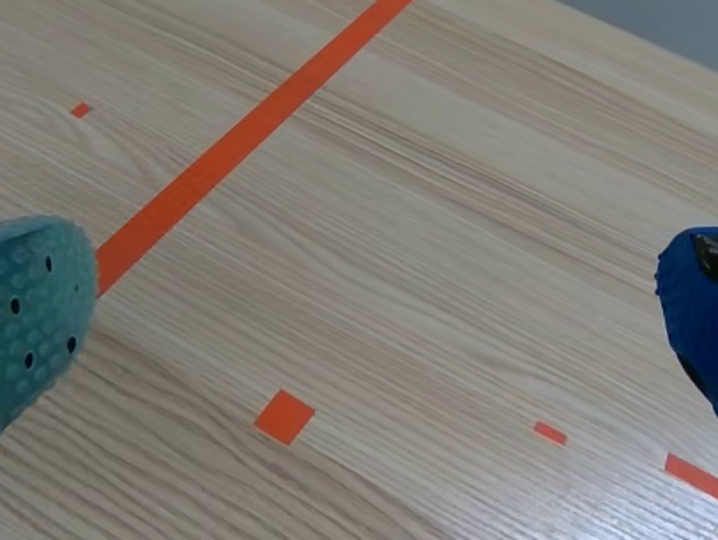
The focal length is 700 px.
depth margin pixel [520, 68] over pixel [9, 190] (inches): 4
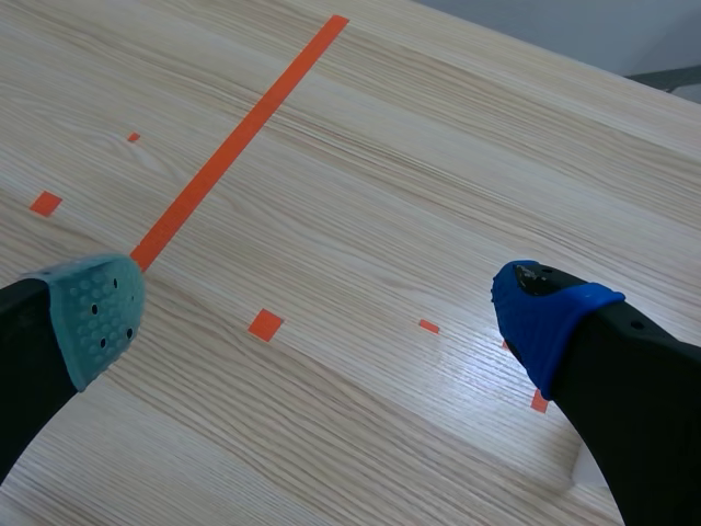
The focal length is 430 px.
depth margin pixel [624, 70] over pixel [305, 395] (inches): 40
